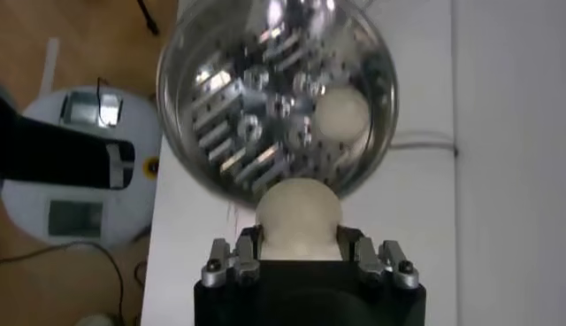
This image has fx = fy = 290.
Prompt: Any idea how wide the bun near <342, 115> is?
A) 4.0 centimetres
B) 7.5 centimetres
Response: B

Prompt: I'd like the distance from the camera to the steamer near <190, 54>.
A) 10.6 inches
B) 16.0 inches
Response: B

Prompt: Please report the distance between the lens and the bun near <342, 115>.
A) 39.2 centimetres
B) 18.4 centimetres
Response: A

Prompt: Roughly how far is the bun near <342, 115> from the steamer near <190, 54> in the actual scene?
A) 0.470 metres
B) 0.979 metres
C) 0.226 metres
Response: C

